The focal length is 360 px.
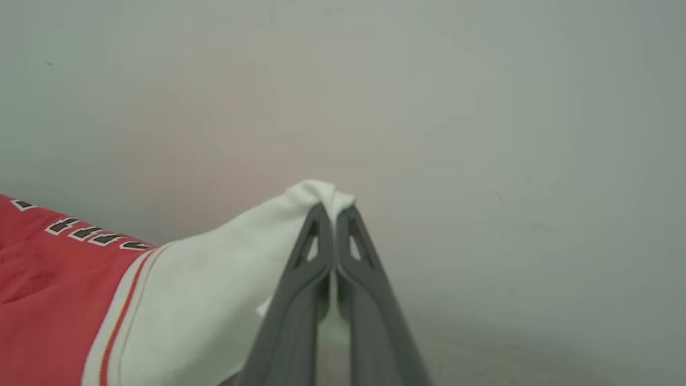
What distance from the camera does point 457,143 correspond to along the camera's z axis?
374 mm

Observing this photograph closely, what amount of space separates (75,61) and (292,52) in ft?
1.000

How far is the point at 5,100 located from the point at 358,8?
550 millimetres

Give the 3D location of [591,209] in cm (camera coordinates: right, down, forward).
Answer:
(25.3, 1.7, 36.7)

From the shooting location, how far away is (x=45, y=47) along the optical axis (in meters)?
0.446

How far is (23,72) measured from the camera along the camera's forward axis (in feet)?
1.548

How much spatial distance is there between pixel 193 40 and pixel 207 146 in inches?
4.92

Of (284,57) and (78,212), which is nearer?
(284,57)

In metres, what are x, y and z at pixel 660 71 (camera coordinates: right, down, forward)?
(0.270, -0.104, 0.302)

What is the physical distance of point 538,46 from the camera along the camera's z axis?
31.7cm

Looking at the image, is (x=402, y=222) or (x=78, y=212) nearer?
(x=402, y=222)

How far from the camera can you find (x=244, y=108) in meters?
0.413

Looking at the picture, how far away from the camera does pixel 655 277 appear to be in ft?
1.241

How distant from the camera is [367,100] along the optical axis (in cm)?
37.6

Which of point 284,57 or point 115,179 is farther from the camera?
point 115,179

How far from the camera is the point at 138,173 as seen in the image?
19.40 inches

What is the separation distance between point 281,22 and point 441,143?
0.206 meters

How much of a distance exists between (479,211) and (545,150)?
90 millimetres

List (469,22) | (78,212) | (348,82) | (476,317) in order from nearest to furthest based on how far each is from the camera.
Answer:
(469,22), (348,82), (476,317), (78,212)

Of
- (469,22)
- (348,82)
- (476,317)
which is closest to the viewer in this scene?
(469,22)

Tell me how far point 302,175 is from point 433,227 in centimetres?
16.7

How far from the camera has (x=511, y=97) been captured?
0.342m

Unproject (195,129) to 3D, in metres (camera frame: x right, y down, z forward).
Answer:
(-0.186, -0.080, 0.441)
